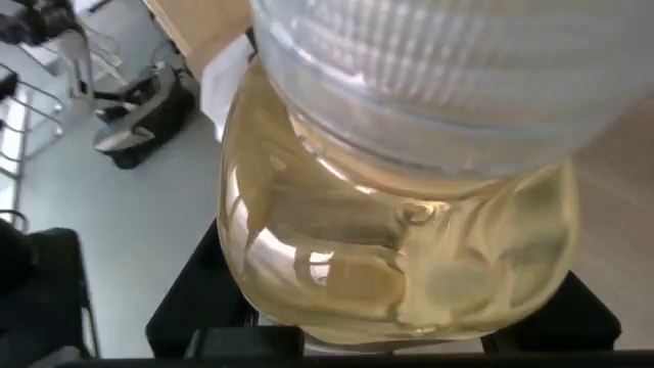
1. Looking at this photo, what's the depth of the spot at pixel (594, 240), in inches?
Approximately 12.2 in.
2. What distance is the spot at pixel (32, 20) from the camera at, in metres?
Close to 1.522 m.
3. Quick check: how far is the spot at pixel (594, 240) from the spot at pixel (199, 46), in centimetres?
87.3 cm or so.
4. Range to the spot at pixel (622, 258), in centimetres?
Around 29.4 cm.
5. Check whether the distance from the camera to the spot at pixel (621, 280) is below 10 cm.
no
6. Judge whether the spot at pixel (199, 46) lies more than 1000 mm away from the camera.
no
